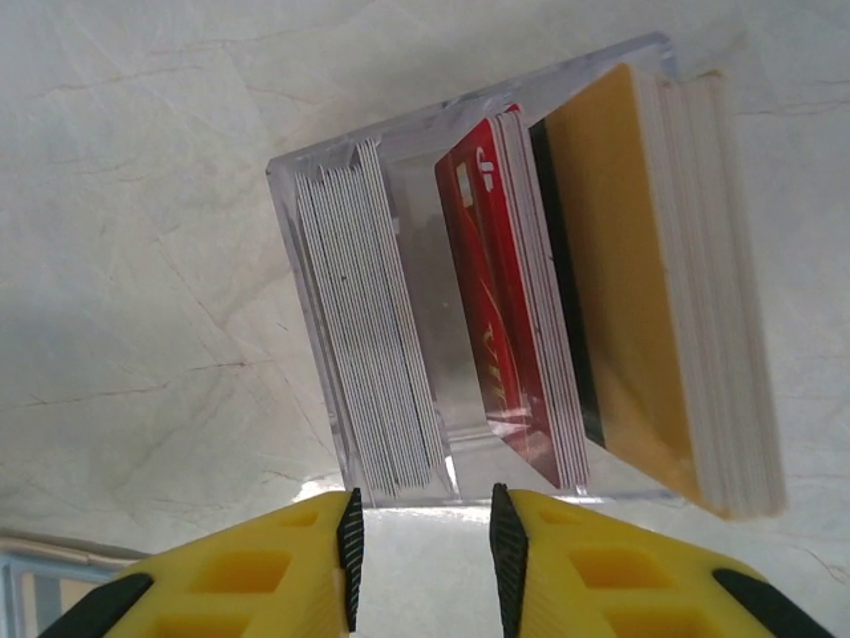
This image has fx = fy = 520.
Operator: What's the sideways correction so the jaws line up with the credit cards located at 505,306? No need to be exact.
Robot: right: 2 centimetres
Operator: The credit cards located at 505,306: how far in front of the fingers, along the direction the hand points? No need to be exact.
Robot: 5 centimetres
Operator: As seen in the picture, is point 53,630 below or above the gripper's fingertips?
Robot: below
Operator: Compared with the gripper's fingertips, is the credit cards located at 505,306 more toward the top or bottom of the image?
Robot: top
